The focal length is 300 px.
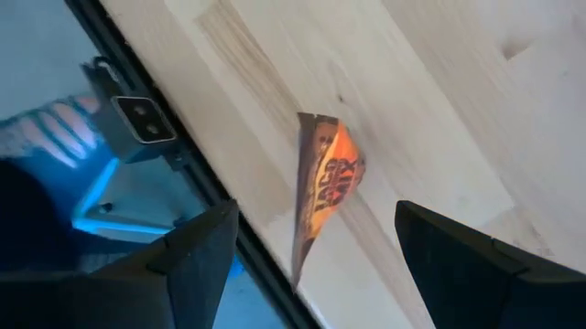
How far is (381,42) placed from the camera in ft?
0.741

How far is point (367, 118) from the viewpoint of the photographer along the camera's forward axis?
23.6 cm

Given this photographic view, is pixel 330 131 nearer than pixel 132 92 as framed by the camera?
Yes

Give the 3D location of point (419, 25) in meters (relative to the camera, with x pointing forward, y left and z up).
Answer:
(0.219, -0.095, 0.102)

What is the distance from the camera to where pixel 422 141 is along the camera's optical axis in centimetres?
23.0

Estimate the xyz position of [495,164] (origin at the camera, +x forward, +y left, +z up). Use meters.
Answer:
(0.222, -0.154, -0.002)

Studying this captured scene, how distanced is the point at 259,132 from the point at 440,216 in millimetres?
185

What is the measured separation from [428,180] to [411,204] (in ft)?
0.484

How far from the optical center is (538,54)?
0.208 metres

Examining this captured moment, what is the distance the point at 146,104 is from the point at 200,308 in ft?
0.697

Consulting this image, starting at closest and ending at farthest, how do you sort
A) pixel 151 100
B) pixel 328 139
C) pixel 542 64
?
pixel 328 139 < pixel 542 64 < pixel 151 100

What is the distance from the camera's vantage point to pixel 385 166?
238 mm

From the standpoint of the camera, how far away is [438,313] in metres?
0.082

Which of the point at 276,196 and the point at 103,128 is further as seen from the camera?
the point at 276,196

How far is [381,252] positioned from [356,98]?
12.9cm

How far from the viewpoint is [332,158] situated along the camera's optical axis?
165mm

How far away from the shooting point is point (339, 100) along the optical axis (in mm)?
238

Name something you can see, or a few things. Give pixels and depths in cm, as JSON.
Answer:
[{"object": "brown-and-orange snack packet", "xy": [325, 186], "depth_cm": 17.0}]
